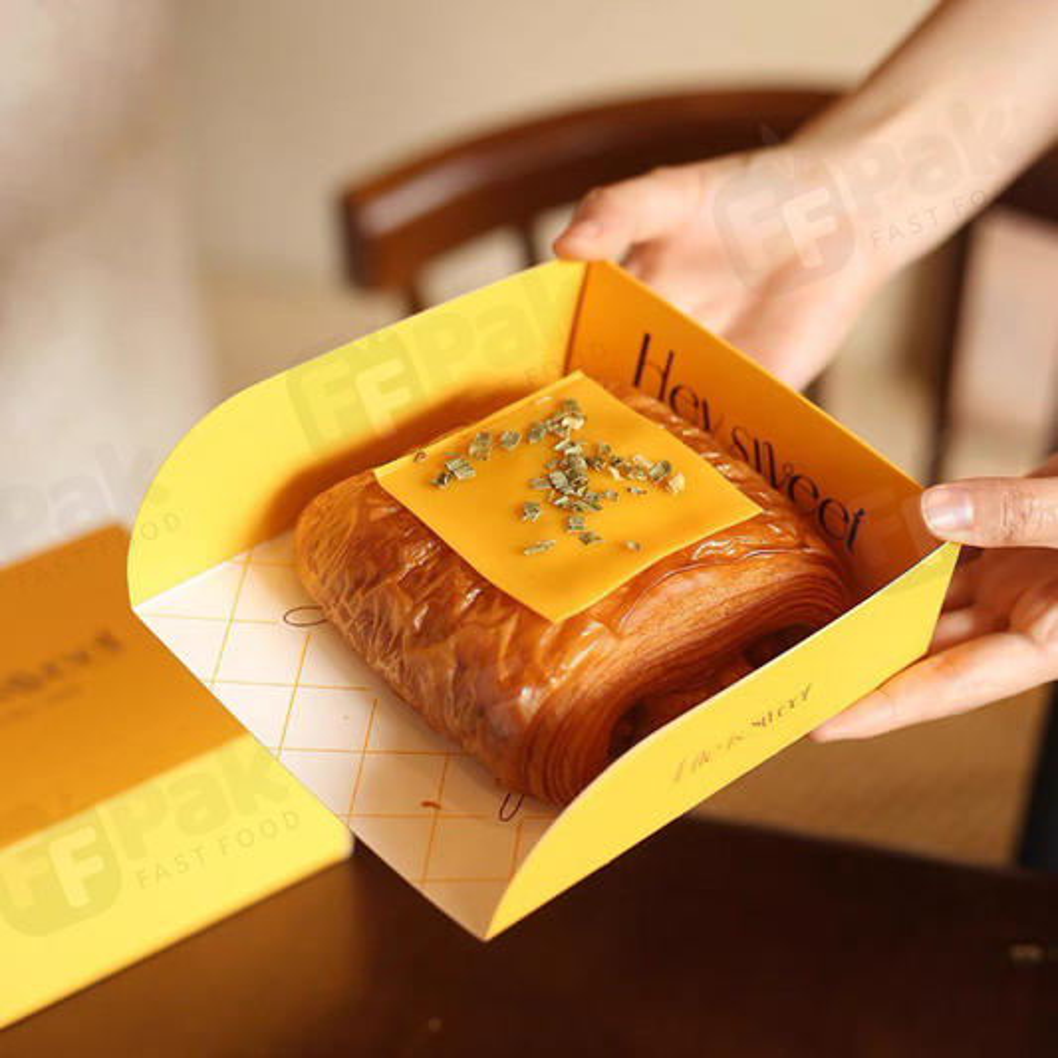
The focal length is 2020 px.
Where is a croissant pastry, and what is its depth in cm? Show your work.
Position in the image: (570, 660)
Edge pixels: (344, 632), (844, 608)
Apparent size = sqrt((844 - 344)^2 + (632 - 608)^2) = 501 px
Actual size ≈ 10.5 cm
Depth = focal length * actual size / apparent size = 2020 * 10.5 / 501 = 42.3 cm
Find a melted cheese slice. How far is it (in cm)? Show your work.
Position in the image: (570, 558)
Edge pixels: (380, 483), (757, 507)
Apparent size = sqrt((757 - 380)^2 + (507 - 483)^2) = 378 px
Actual size ≈ 8.0 cm
Depth = focal length * actual size / apparent size = 2020 * 8.0 / 378 = 42.8 cm
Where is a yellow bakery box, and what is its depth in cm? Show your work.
Position in the image: (409, 411)
Edge pixels: (135, 596), (951, 554)
Apparent size = sqrt((951 - 135)^2 + (596 - 554)^2) = 817 px
Actual size ≈ 18.2 cm
Depth = focal length * actual size / apparent size = 2020 * 18.2 / 817 = 45.0 cm
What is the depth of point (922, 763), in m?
0.61
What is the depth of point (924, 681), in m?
0.45
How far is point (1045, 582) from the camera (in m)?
0.48
